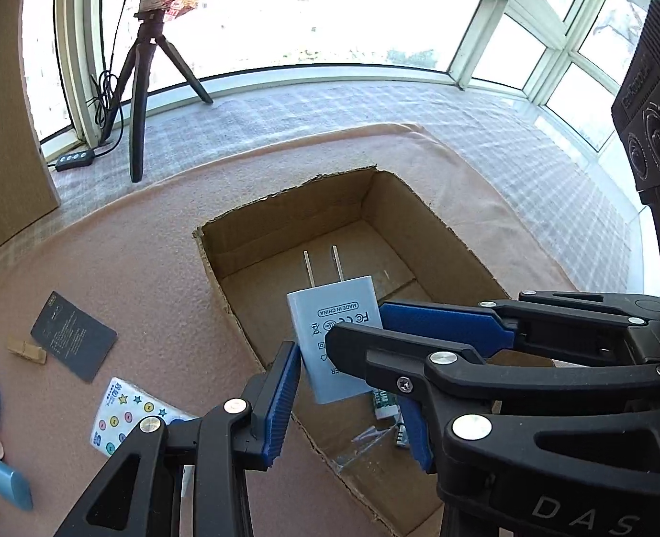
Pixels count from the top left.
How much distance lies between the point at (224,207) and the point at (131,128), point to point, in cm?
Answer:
approx 15.4 centimetres
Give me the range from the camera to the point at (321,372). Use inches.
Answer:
About 4.2 inches.
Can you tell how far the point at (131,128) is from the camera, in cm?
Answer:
Depth: 24.4 centimetres.
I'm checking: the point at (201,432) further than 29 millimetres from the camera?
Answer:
Yes.
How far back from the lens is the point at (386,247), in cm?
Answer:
Maybe 27.0 centimetres.
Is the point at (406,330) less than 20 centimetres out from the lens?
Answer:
Yes.
